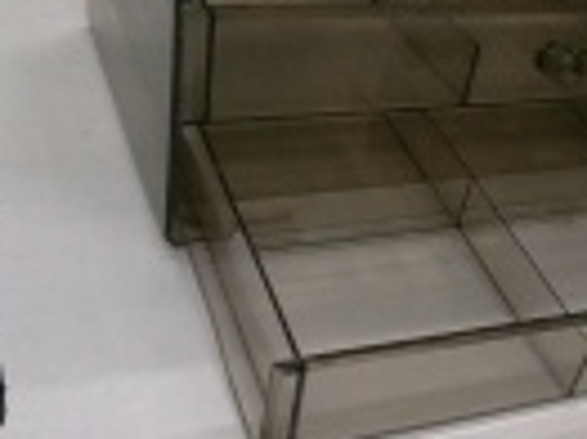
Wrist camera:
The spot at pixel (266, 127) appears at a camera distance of 25.0cm.
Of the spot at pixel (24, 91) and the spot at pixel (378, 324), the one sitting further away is the spot at pixel (24, 91).
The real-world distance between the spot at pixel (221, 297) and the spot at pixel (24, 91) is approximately 12.5cm.
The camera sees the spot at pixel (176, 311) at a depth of 24.5cm.
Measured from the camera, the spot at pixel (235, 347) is 22.2cm away.
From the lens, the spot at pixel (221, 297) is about 23.2cm away.
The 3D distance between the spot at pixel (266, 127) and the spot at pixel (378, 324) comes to 5.8cm.
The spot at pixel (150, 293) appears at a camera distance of 24.9cm.
